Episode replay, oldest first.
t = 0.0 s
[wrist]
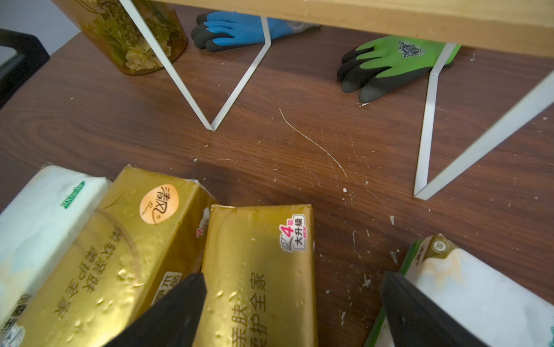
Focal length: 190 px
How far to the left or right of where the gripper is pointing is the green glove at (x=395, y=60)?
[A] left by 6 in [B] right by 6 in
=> [B] right by 6 in
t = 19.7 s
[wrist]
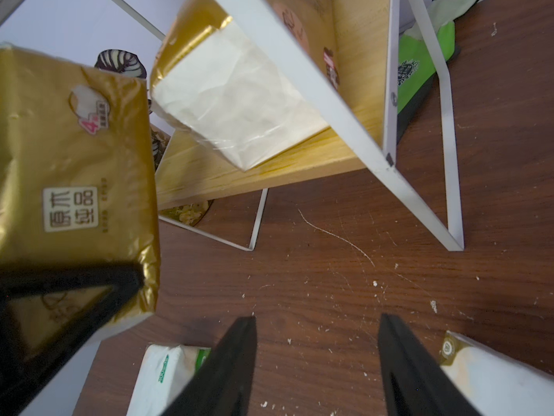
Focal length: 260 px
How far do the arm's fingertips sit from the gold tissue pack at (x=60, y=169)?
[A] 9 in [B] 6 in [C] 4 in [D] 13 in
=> [B] 6 in
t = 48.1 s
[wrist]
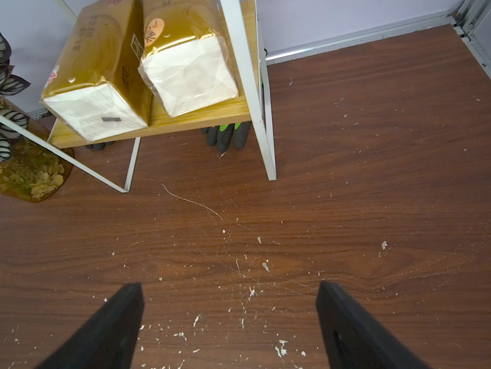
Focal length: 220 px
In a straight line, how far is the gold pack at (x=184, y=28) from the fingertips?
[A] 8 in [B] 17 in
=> [A] 8 in
